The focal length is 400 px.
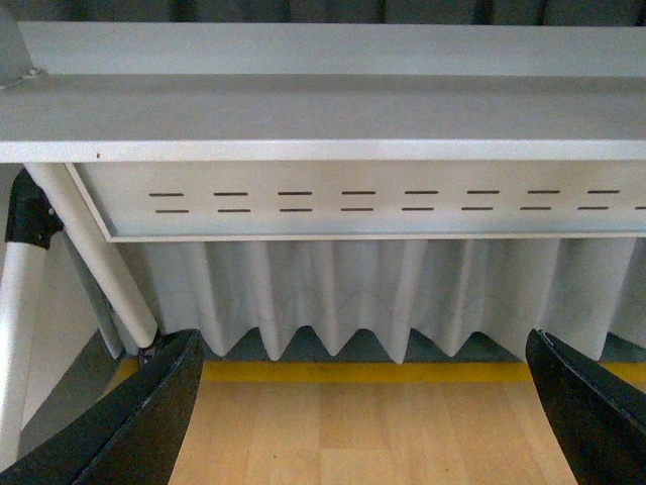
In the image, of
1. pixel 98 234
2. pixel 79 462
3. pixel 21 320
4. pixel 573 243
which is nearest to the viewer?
pixel 79 462

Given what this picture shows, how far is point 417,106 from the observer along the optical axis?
45.0 cm

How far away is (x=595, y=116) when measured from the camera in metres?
0.450

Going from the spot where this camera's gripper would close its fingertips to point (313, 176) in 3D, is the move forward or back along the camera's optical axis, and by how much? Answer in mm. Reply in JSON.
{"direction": "forward", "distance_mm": 419}

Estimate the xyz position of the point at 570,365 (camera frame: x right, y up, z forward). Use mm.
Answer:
(51, -24, 82)

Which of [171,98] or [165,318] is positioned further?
[165,318]

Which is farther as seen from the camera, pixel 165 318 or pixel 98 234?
pixel 165 318

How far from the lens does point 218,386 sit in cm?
77.9

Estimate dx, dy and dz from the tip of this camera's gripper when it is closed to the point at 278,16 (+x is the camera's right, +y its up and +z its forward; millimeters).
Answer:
(-59, 280, 346)

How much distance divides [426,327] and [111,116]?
25.13 inches

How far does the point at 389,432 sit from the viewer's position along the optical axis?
69.3 centimetres

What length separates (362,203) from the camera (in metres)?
0.564

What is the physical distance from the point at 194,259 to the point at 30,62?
12.69 inches

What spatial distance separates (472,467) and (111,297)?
2.042ft

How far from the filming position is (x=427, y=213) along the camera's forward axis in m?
0.572

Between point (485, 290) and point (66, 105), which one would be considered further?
point (485, 290)

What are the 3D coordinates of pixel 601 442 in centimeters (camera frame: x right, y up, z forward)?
(5.2, -3.6, 7.5)

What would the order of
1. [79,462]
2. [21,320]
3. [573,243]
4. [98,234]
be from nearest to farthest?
[79,462]
[21,320]
[98,234]
[573,243]

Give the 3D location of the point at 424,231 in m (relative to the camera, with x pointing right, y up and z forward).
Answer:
(0.151, 0.024, 0.598)

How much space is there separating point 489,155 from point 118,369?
0.746m

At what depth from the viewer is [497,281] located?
72.4 cm

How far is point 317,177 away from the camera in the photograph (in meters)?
0.523

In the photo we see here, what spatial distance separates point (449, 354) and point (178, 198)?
0.570 meters

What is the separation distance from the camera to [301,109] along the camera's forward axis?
0.438 meters

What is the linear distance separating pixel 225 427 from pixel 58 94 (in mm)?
565

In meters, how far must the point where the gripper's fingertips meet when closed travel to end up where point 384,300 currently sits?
0.634

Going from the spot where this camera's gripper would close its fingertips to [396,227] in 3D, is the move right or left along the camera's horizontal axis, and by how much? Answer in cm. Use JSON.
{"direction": "right", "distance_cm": 10.0}
